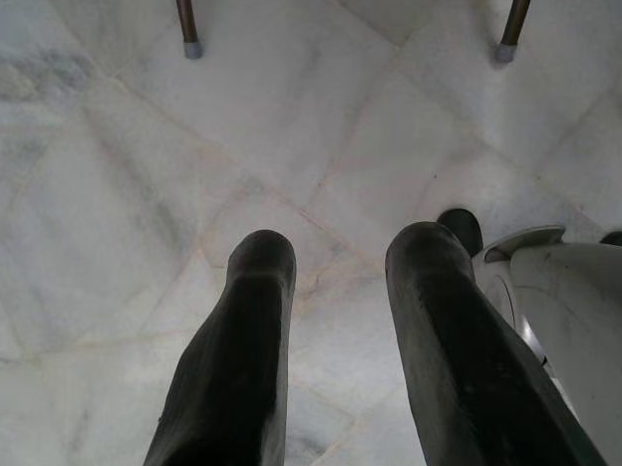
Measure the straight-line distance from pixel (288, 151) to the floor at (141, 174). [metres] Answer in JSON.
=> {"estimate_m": 0.225}
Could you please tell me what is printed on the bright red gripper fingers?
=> The gripper fingers are actually black, with no visible print.
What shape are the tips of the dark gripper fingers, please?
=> The tips of the gripper fingers are rounded.
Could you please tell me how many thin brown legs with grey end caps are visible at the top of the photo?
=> There are two thin brown legs at the top.
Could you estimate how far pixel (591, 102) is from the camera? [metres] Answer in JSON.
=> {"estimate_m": 0.536}
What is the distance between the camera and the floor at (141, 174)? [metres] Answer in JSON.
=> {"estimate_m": 0.606}
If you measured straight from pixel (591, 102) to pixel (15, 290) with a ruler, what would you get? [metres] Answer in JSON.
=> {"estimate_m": 0.895}
